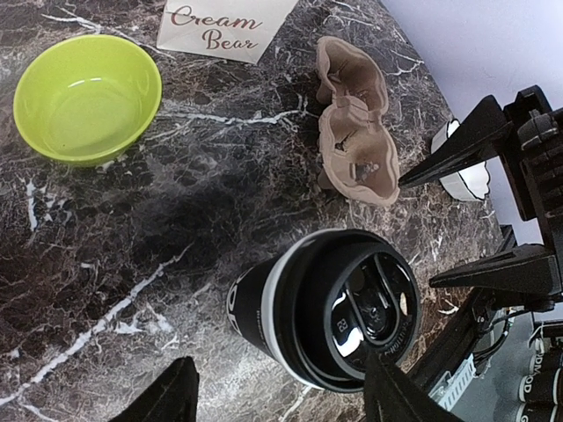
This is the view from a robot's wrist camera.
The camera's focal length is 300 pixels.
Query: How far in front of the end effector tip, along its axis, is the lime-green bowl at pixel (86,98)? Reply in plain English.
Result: Looking down the gripper's axis, the fingertips are behind the lime-green bowl at pixel (86,98) by 0.164 m.
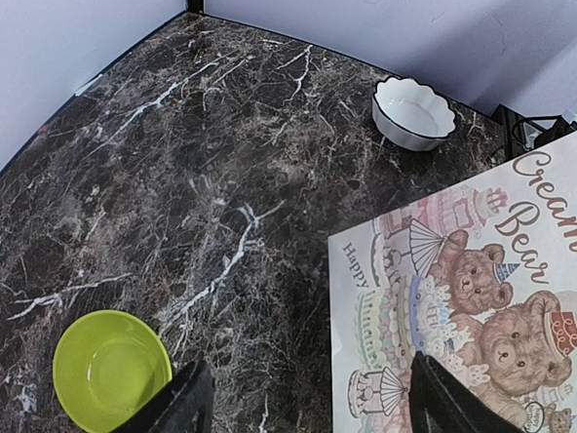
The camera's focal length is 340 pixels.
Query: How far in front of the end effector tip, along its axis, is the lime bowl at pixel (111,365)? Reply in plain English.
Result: Looking down the gripper's axis, the fingertips are behind the lime bowl at pixel (111,365) by 0.104 m.
